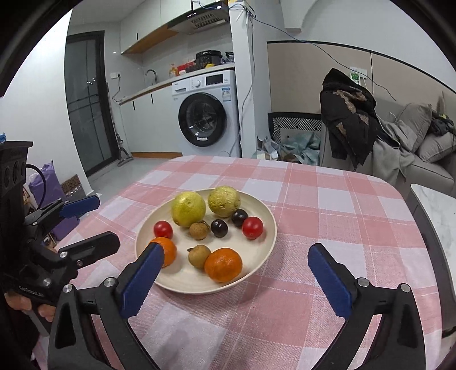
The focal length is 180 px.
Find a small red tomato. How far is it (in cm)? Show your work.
Pixel: (252, 226)
Edges: (244, 235), (260, 219)
Size in the image = √((260 - 244)² + (235 - 219)²) = 23 px
Actual size ≈ 3.0 cm
Depth = focal length × actual size / size in the image = 180 × 3.0 / 23 = 23.5 cm
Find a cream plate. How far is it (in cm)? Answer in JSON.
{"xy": [181, 278], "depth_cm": 18.7}
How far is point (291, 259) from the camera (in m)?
0.203
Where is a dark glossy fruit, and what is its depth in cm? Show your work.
Pixel: (219, 226)
Edges: (214, 220), (224, 236)
Size in the image = √((224 - 214)² + (236 - 220)²) = 19 px
Actual size ≈ 2.6 cm
Depth = focal length × actual size / size in the image = 180 × 2.6 / 19 = 24.6 cm
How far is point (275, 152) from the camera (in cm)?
125.2
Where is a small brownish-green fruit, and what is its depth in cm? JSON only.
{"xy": [198, 255], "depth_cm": 19.0}
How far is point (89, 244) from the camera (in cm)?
9.1
